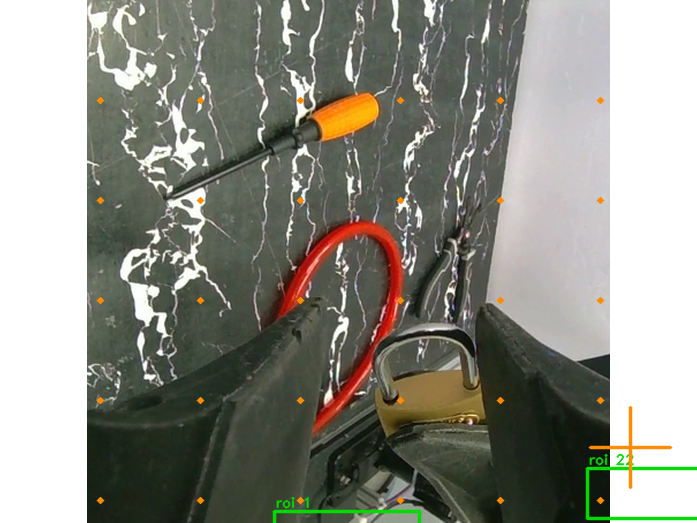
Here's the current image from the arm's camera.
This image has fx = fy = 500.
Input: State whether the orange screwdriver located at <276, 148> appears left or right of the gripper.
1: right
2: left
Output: 2
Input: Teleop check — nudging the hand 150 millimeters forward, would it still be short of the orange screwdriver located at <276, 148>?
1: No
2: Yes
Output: 2
